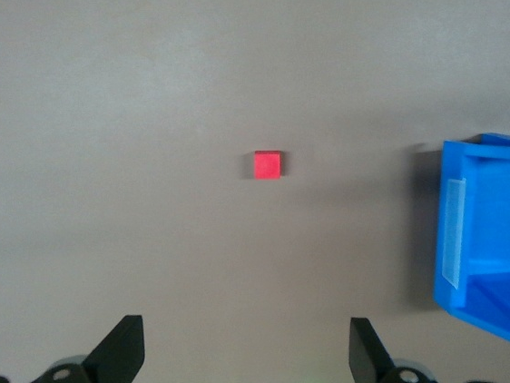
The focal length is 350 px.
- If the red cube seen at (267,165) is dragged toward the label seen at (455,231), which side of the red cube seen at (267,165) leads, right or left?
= right
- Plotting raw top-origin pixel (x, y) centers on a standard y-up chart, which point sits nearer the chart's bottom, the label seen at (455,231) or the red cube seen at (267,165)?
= the red cube
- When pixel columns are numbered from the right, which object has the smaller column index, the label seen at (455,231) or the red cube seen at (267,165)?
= the label
